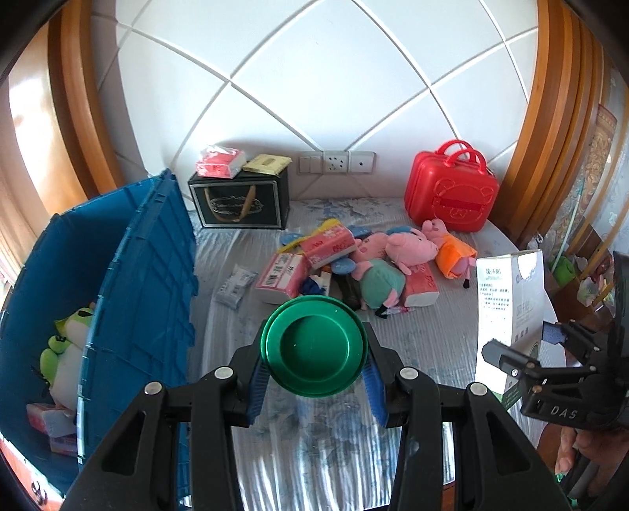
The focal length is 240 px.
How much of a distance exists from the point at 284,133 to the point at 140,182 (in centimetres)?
44.4

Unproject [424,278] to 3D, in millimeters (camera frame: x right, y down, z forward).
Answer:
(262, 30, 531)

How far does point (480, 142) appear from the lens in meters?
0.68

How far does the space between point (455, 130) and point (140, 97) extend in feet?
3.47

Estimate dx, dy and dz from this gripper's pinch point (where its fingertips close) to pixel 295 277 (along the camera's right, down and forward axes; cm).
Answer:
(-4.0, -1.0, 40.0)

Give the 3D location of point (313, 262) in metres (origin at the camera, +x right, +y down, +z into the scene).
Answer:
(0.000, -0.008, 0.556)

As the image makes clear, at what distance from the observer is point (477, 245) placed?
69.5 centimetres

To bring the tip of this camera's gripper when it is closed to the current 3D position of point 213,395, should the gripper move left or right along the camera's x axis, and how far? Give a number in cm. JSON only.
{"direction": "left", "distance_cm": 3.1}

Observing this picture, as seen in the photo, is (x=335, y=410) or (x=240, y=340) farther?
(x=240, y=340)

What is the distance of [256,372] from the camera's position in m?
0.08

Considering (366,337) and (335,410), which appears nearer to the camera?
(366,337)

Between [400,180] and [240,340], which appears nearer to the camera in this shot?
[240,340]

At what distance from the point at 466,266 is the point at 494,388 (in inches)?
20.41

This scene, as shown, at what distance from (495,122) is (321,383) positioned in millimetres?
1045

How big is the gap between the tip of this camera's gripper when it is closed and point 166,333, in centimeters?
28.6

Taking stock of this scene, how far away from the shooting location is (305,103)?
1.929 ft

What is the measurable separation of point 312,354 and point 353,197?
2.694 feet

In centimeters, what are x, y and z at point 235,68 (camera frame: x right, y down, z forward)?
(-21.7, -54.8, 47.5)

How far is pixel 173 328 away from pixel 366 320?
39.6cm

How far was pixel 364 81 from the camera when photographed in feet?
1.78

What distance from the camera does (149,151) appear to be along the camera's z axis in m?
0.61

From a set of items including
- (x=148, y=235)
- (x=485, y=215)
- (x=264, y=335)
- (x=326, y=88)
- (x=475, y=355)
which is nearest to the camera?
(x=264, y=335)

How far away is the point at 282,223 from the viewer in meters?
0.71

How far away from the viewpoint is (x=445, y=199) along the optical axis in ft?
2.06

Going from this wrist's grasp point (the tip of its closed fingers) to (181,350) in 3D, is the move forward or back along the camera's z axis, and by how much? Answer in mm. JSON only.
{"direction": "forward", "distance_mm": 201}

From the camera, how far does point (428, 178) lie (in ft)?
1.97

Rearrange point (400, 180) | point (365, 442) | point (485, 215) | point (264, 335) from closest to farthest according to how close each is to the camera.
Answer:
point (264, 335), point (365, 442), point (485, 215), point (400, 180)
